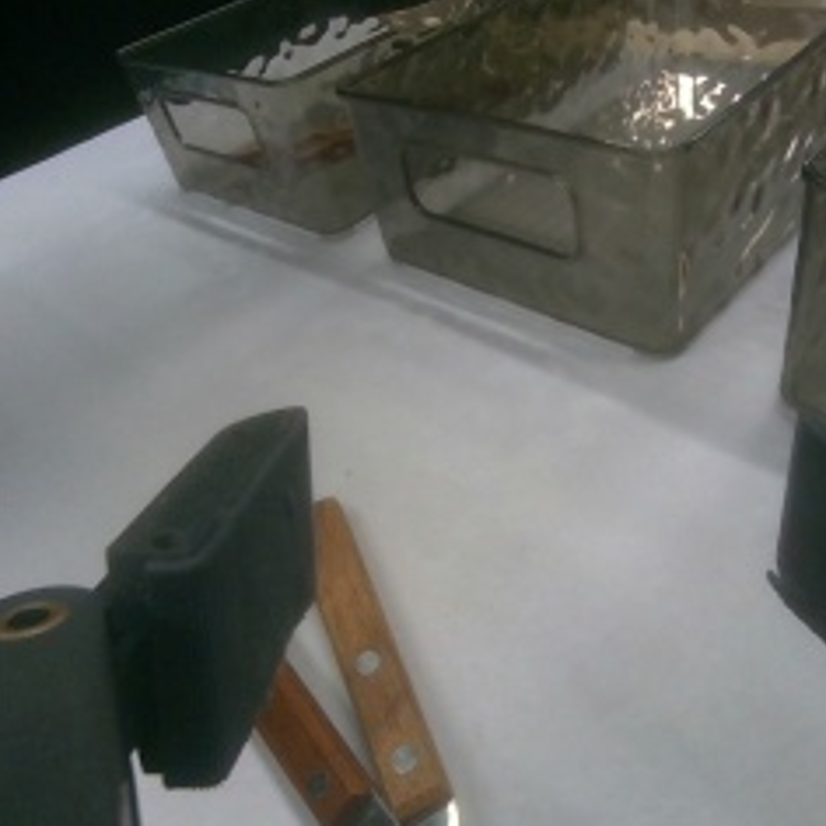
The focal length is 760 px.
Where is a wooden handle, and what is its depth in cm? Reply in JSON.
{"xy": [404, 750], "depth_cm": 16.5}
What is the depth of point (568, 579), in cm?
20.6
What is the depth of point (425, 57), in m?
0.323
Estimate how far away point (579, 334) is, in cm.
28.2
